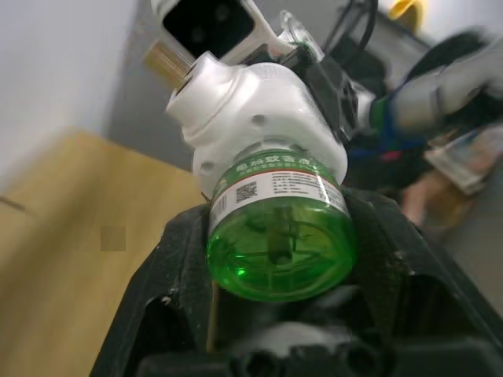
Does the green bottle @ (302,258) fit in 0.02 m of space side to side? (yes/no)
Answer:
no
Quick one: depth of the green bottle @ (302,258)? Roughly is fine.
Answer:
The green bottle @ (302,258) sits about 0.09 m away.
